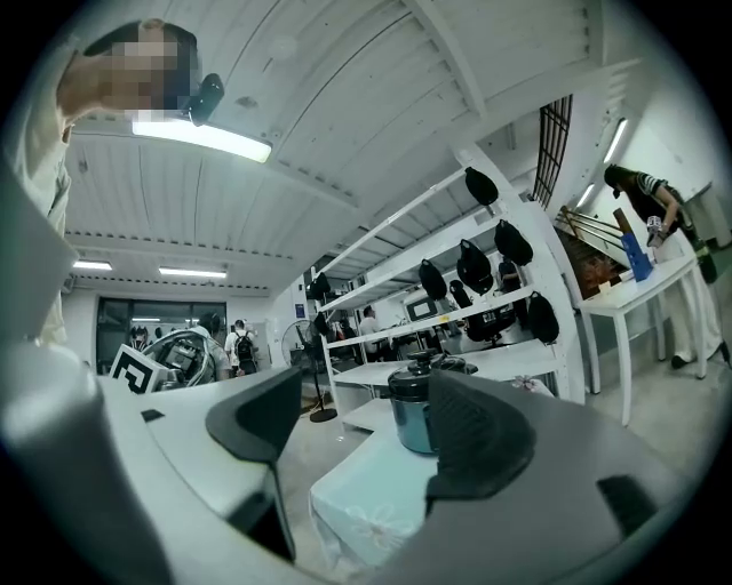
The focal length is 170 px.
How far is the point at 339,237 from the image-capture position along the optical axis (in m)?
2.839

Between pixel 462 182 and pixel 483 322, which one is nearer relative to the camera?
pixel 462 182

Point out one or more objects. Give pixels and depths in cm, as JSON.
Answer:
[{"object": "dark teal pressure cooker", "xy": [413, 414], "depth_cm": 36.5}]

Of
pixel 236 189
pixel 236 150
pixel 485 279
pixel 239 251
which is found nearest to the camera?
pixel 485 279

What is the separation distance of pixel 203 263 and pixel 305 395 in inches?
126.78

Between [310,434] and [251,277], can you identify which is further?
[251,277]

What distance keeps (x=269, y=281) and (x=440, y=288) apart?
4506 millimetres

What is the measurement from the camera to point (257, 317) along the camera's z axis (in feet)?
14.369

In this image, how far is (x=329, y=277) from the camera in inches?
86.47

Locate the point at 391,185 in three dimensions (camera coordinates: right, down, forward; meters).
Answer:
(0.376, -1.335, 2.066)

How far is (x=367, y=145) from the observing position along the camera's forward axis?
5.285ft

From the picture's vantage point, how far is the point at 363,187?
222.1 centimetres

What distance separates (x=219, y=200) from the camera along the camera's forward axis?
1.671 metres

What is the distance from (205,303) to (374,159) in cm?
510.7

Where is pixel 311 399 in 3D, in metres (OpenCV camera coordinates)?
(-0.899, 1.968, 2.660)

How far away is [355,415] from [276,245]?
299.6 cm

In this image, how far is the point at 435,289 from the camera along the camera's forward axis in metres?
1.023

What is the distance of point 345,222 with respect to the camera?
265.7 centimetres
